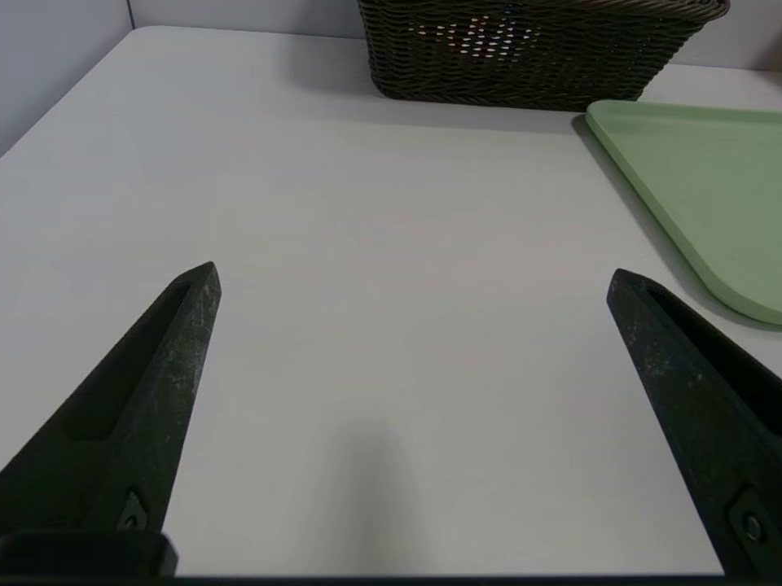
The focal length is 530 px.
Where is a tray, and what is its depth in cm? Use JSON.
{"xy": [764, 196], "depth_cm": 36.1}
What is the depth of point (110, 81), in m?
0.433
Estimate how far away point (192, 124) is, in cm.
38.8
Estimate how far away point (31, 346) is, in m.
0.226
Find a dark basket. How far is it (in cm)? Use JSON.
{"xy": [527, 56], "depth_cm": 41.5}
